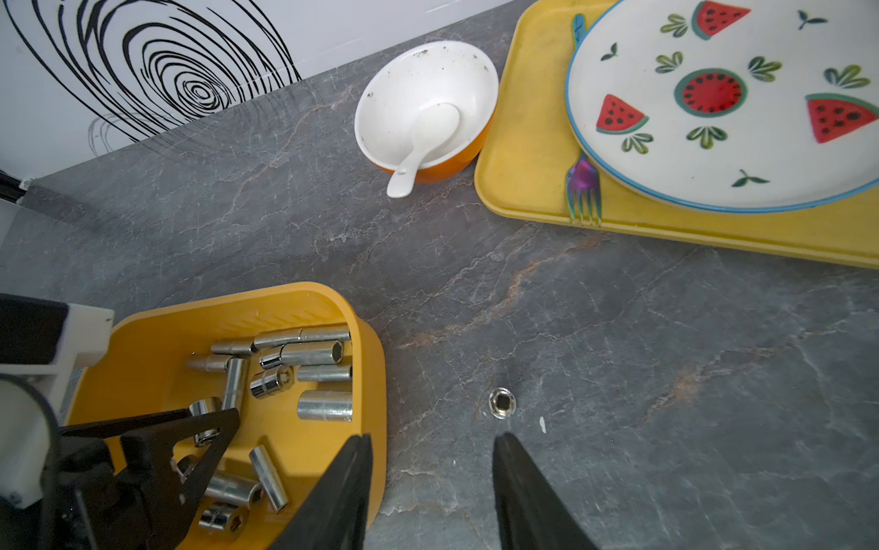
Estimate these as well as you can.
Question: Please give the horizontal and the vertical move that line up the jaws with the yellow tray located at (529, 155).
A. 3.2 inches right; 2.2 inches down
B. 3.2 inches left; 2.2 inches down
C. 3.2 inches left; 2.2 inches up
D. 3.2 inches right; 2.2 inches up
Answer: D

